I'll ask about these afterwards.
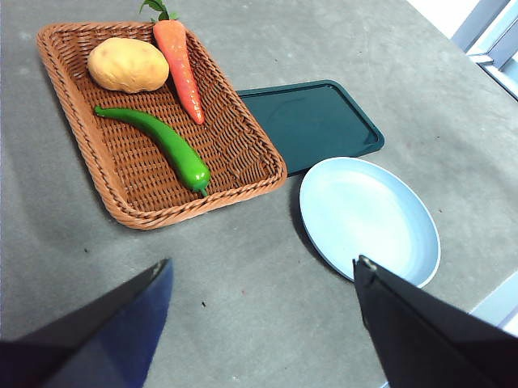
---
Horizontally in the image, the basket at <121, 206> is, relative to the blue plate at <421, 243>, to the left.
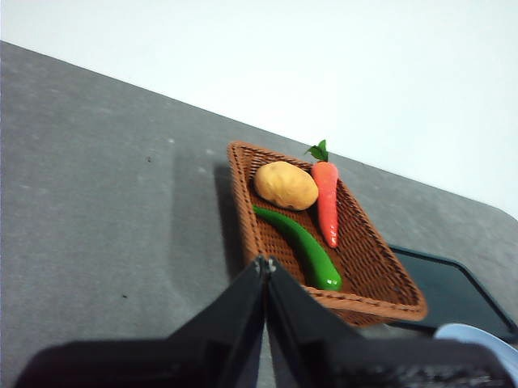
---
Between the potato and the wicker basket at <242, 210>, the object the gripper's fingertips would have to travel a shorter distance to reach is the wicker basket.
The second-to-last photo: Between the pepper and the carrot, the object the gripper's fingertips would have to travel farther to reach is the carrot.
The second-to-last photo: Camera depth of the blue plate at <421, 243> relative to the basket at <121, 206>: farther.
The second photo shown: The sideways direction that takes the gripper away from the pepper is left.
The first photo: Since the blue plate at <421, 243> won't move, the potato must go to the right in the image to meet it.
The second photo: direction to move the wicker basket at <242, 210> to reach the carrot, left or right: right
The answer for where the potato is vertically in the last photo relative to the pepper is up.
